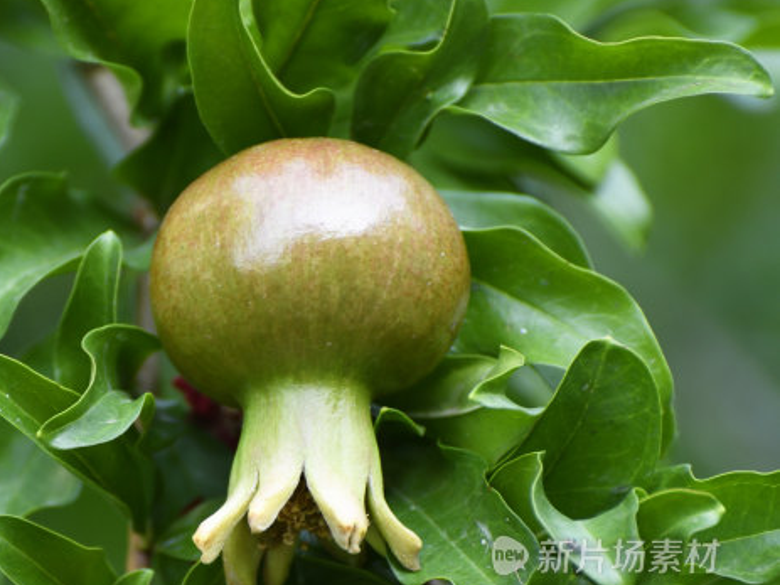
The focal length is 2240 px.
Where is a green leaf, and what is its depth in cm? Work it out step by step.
Position in the image: (595, 78)
Opposite edges: (470, 88), (767, 75)
Size in the image = √((767 - 470)² + (88 - 75)²) = 297 px
True size ≈ 4.3 cm
Distance from the camera = focal length × true size / size in the image = 2240 × 4.3 / 297 = 32.4 cm
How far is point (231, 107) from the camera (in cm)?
31.2
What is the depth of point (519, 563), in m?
0.290
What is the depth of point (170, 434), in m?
0.339
